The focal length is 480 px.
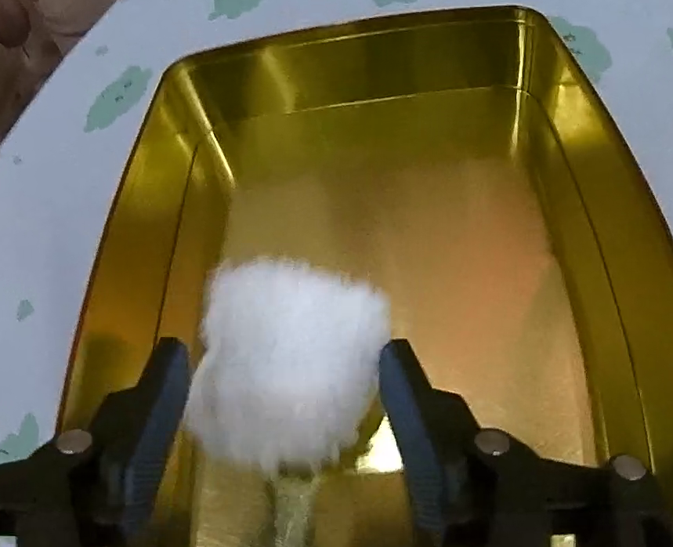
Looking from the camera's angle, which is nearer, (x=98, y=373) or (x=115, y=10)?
(x=98, y=373)

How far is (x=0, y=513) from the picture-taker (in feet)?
0.198

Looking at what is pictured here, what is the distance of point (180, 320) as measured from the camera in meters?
0.181

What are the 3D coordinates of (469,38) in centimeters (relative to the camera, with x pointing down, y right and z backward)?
(-10.2, 6.2, -18.9)

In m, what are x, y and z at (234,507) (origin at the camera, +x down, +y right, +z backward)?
(0.080, -0.032, -0.147)

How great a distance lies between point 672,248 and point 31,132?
1.189ft

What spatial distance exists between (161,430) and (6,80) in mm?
630

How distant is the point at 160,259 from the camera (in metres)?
0.181

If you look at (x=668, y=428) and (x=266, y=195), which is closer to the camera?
(x=668, y=428)

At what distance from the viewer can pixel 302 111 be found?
8.98 inches

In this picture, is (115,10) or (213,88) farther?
(115,10)

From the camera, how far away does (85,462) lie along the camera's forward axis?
71 millimetres

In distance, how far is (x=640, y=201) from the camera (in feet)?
0.409

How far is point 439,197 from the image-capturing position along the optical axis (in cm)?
19.3

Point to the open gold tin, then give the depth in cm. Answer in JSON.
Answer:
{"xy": [643, 228], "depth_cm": 12.5}

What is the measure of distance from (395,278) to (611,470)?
0.115 m

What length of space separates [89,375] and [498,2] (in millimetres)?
303

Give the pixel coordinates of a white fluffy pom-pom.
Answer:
[291, 353]

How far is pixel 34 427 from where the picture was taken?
0.547 feet
